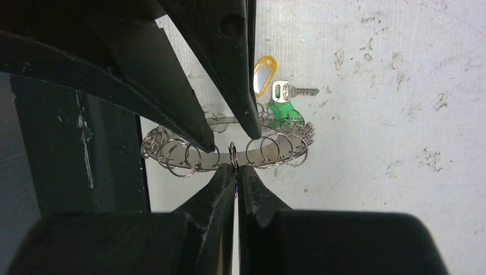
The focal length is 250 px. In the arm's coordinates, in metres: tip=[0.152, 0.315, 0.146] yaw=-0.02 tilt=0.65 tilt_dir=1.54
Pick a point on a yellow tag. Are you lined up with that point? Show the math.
Yellow tag: at (263, 73)
Where the gripper would land if lowered vertically: (237, 125)
Gap right in the image ≈ 0.030 m
Gap up in the image ≈ 0.059 m
Image right, in the arm's axes = (cos(yaw), sin(yaw)) = (cos(-0.02), sin(-0.02)) = (1.000, -0.020)
Image up, in the arm's axes = (-sin(yaw), cos(yaw)) = (0.020, 1.000)
Move = gap right × image right + gap up × image up = 0.030 × (1.000, -0.020) + 0.059 × (0.020, 1.000) = (0.031, 0.058) m
Goal = tip + move = (0.152, 0.315) + (0.031, 0.058) = (0.183, 0.373) m
Length of the move = √(0.031² + 0.058²) = 0.066 m
Lined up (within 0.02 m)? 0.066 ≥ 0.02, so no
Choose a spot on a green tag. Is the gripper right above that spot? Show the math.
Green tag: at (281, 111)
Where the gripper would land if lowered vertically: (237, 125)
Gap right in the image ≈ 0.050 m
Gap up in the image ≈ 0.017 m
Image right, in the arm's axes = (cos(yaw), sin(yaw)) = (cos(-0.02), sin(-0.02)) = (1.000, -0.020)
Image up, in the arm's axes = (-sin(yaw), cos(yaw)) = (0.020, 1.000)
Move = gap right × image right + gap up × image up = 0.050 × (1.000, -0.020) + 0.017 × (0.020, 1.000) = (0.050, 0.016) m
Goal = tip + move = (0.152, 0.315) + (0.050, 0.016) = (0.202, 0.331) m
Length of the move = √(0.050² + 0.016²) = 0.052 m
Lined up (within 0.02 m)? 0.052 ≥ 0.02, so no
